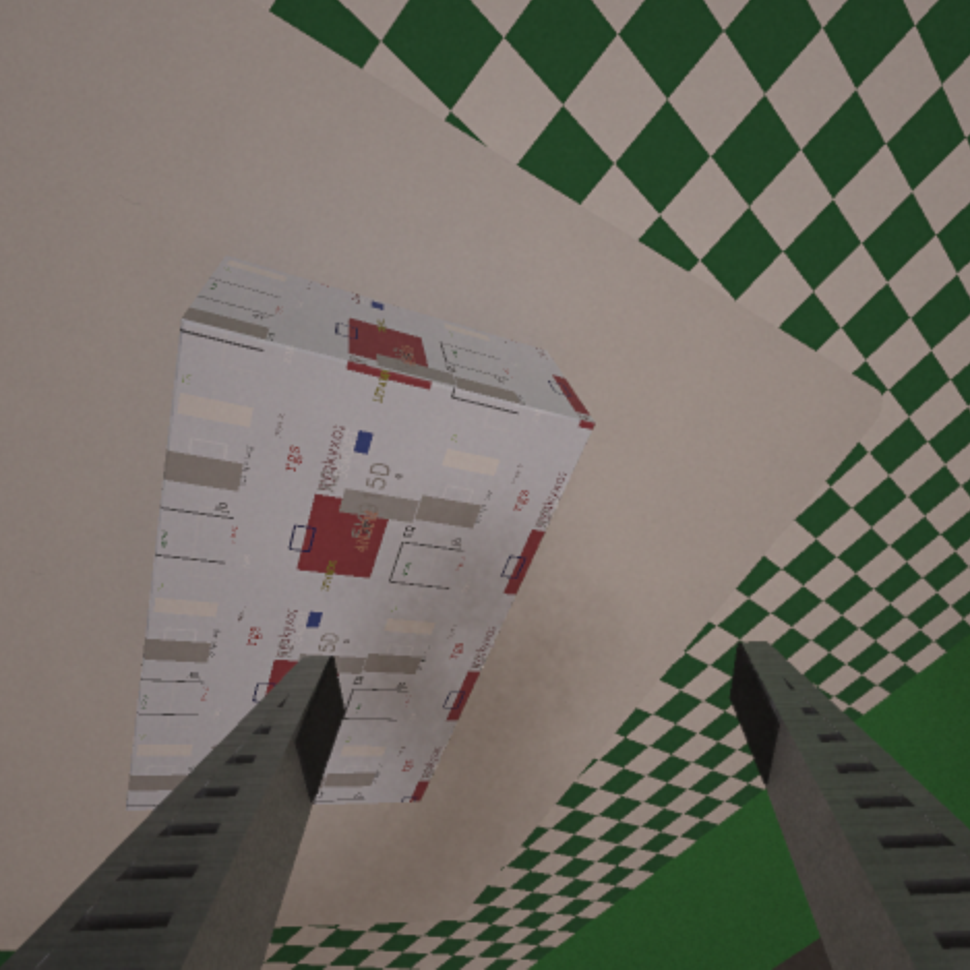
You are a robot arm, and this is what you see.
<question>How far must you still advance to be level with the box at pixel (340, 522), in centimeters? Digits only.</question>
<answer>9.6</answer>
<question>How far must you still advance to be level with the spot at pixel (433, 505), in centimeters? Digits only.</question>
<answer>10.2</answer>
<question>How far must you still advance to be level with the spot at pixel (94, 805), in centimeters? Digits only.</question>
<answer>15.5</answer>
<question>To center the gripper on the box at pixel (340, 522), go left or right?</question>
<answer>left</answer>
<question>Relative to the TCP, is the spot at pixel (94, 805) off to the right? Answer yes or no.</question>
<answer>No</answer>
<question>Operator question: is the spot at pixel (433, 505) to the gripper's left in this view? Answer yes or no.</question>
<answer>Yes</answer>
